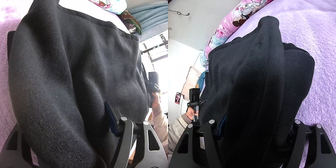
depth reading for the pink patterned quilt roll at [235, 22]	0.55 m.
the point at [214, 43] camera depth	0.82 m.
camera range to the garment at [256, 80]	0.09 m.
